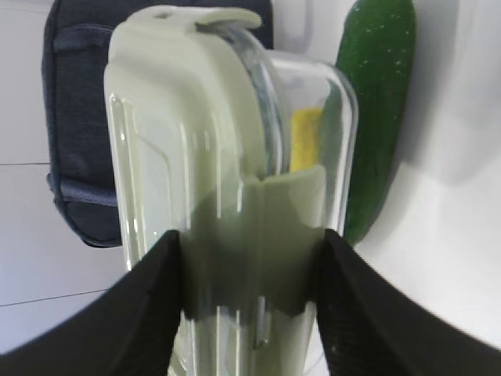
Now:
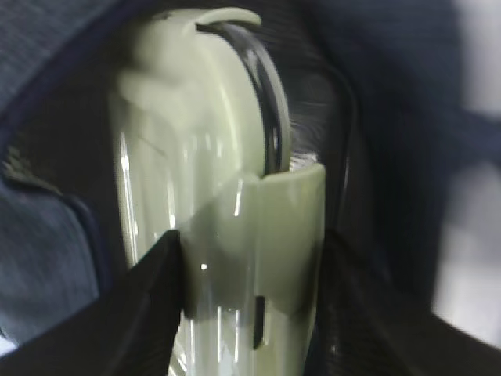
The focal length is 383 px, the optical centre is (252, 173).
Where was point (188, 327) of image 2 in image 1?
moved
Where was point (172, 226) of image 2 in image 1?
moved
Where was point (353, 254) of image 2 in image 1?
on the gripper
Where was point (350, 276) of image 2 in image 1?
on the gripper
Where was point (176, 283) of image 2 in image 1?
on the gripper
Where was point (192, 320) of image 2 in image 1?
moved
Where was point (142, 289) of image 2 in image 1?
on the gripper
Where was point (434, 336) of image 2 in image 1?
on the gripper
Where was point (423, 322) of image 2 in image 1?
on the gripper
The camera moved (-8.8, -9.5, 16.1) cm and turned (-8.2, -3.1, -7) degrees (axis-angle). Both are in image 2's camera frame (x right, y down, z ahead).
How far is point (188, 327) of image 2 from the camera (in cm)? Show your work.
Match in image 1: it moved, so can't triangulate
Depth ~ 11.4 cm
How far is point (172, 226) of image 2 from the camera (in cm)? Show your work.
Match in image 1: it moved, so can't triangulate
Depth ~ 11.2 cm
